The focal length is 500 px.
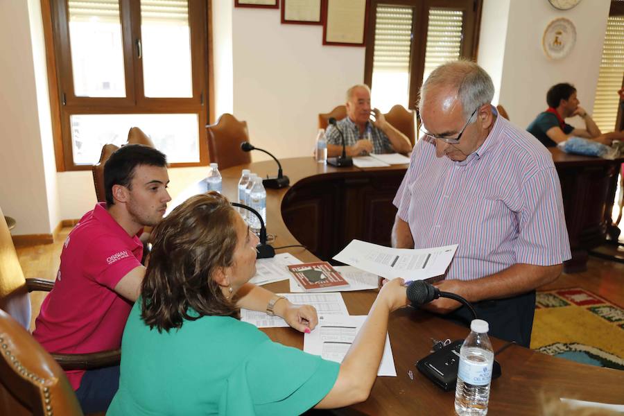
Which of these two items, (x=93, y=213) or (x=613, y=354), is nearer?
(x=93, y=213)

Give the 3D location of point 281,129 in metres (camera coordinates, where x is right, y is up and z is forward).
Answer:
(-0.30, 0.76, 4.89)

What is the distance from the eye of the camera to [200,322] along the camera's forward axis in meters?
1.02

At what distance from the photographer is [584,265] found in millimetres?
4055

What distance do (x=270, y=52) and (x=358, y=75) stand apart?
91 centimetres

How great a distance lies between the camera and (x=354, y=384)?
1.03 metres

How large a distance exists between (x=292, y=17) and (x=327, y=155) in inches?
61.2

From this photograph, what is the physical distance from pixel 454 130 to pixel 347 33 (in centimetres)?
353

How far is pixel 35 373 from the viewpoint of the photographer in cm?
78

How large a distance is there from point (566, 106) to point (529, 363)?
4.13 m

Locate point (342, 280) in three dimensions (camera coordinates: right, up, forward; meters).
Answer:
(0.10, -0.24, 1.70)

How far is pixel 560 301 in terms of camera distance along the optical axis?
3.45 m

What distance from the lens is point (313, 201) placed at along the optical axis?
346cm

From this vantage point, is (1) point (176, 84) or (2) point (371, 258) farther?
(1) point (176, 84)

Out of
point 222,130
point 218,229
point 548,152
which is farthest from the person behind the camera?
point 222,130

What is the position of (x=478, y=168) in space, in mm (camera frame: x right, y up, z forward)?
(556, 131, 1688)

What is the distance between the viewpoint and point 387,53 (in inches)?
208

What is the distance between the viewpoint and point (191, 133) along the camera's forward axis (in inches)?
199

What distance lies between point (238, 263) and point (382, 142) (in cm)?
322

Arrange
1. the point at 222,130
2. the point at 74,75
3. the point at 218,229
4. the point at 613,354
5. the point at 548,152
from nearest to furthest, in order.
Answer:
1. the point at 218,229
2. the point at 548,152
3. the point at 613,354
4. the point at 222,130
5. the point at 74,75

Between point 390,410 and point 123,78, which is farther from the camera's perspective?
point 123,78

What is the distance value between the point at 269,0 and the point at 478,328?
4.08 m

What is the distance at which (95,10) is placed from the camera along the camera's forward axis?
14.5 ft
